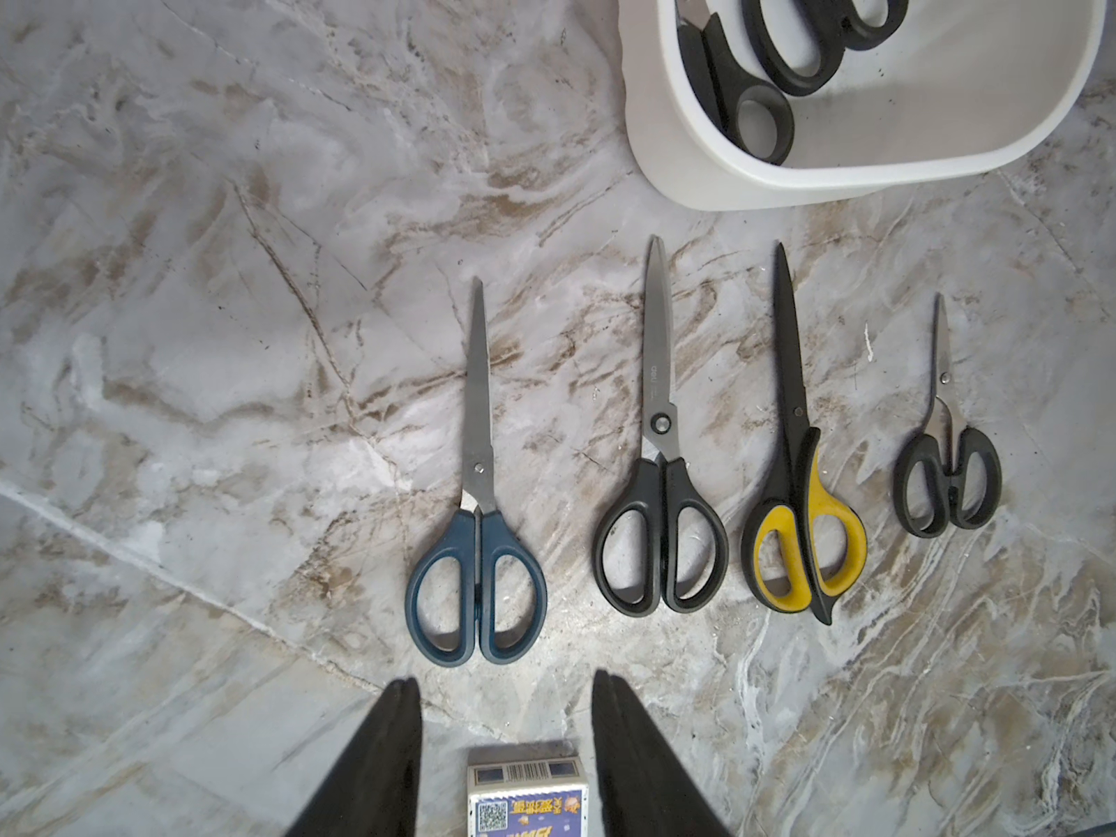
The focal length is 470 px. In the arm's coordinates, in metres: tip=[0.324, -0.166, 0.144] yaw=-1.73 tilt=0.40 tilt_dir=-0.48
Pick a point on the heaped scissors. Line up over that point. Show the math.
Heaped scissors: at (659, 495)
Spot straight below the gripper: (476, 527)
Offset right in the image ≈ 0.089 m
Offset up in the image ≈ 0.009 m
Image right, in the arm's axes = (cos(yaw), sin(yaw)) = (cos(-1.73), sin(-1.73)) = (-0.159, -0.987)
Image up, in the arm's axes = (-sin(yaw), cos(yaw)) = (0.987, -0.159)
Move = offset right · image right + offset up · image up = 0.089 · (-0.159, -0.987) + 0.009 · (0.987, -0.159) = (-0.005, -0.089) m
Target = tip + move = (0.324, -0.166) + (-0.005, -0.089) = (0.319, -0.255) m
Distance to move = √((-0.005)² + (-0.089)²) = 0.089 m
Lined up already (within 0.02 m)? 0.089 ≥ 0.02, so no
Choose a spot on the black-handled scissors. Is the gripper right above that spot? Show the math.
Black-handled scissors: at (966, 440)
Spot straight below the gripper: (476, 527)
Offset right in the image ≈ 0.253 m
Offset up in the image ≈ 0.032 m
Image right, in the arm's axes = (cos(yaw), sin(yaw)) = (cos(-1.73), sin(-1.73)) = (-0.159, -0.987)
Image up, in the arm's axes = (-sin(yaw), cos(yaw)) = (0.987, -0.159)
Move = offset right · image right + offset up · image up = 0.253 · (-0.159, -0.987) + 0.032 · (0.987, -0.159) = (-0.009, -0.255) m
Target = tip + move = (0.324, -0.166) + (-0.009, -0.255) = (0.315, -0.421) m
Distance to move = √((-0.009)² + (-0.255)²) = 0.255 m
Lined up (within 0.02 m)? 0.255 ≥ 0.02, so no
